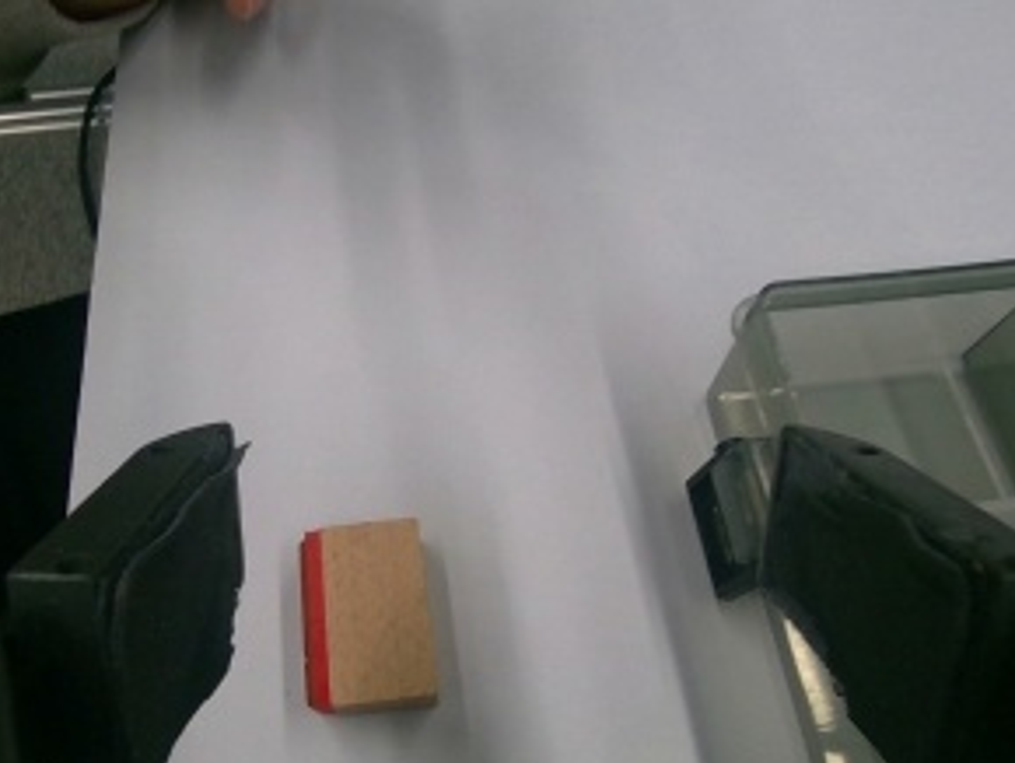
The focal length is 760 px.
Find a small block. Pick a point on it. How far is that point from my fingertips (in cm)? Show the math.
Where the fingertips would meet: pixel (500, 464), depth ≈ 11.2 cm
Small block: pixel (369, 614), depth ≈ 14.7 cm
Forward = object depth - fingertip depth = 14.7 - 11.2 = 3.5 cm
Right of the fingertips ≈ -2.2 cm
Down from the fingertips ≈ 3.1 cm
Distance = √(forward² + right² + down²) = √(3.5² + (-2.2)² + 3.1²) = 5.2 cm
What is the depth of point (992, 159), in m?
0.214
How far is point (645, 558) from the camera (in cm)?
16.6
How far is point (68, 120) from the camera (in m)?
1.060
